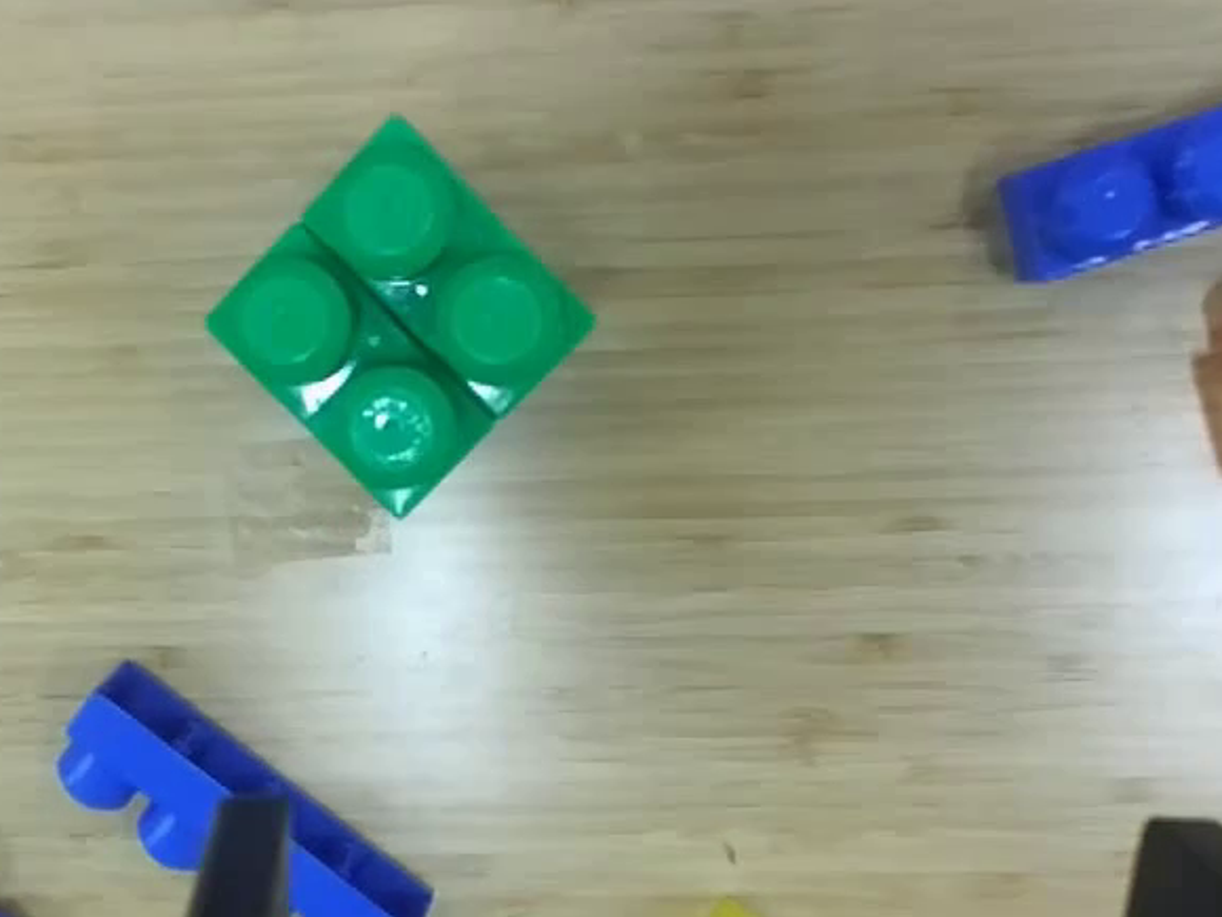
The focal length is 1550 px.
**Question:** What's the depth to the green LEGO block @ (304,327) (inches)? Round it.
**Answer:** 13 inches

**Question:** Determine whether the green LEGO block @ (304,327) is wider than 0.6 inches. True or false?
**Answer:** true

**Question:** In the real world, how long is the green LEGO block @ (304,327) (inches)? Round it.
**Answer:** 2 inches

